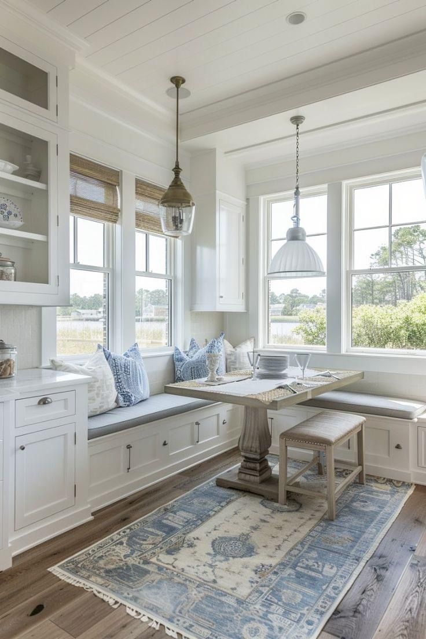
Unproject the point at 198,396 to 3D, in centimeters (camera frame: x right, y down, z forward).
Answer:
(-9, 50, 283)

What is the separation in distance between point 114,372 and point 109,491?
0.85 meters

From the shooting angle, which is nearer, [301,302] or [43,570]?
[43,570]

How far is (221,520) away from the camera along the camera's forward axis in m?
2.65

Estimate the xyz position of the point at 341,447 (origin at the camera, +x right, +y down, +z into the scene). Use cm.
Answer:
(107, 106, 362)

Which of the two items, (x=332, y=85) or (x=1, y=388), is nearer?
(x=1, y=388)

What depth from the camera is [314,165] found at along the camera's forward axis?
432 cm

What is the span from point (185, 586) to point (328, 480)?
1.08m

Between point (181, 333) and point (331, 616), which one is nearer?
point (331, 616)

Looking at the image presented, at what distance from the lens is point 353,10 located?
2.52 metres

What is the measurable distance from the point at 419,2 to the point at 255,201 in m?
2.42

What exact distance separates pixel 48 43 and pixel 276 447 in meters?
3.55

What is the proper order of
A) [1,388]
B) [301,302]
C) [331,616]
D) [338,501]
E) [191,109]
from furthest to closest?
[301,302], [191,109], [338,501], [1,388], [331,616]

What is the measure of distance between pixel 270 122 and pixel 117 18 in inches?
59.0

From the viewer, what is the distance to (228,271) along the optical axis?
449cm

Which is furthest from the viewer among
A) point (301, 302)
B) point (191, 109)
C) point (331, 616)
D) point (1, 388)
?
point (301, 302)

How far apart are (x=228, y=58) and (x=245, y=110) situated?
2.06ft

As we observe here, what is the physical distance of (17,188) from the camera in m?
2.65

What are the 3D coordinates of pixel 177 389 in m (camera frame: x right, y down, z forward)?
(-0.24, 0.47, 2.93)

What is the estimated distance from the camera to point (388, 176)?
13.1 ft

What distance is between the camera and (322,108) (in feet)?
11.2

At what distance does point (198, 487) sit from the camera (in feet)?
10.4

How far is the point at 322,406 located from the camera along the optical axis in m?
3.71
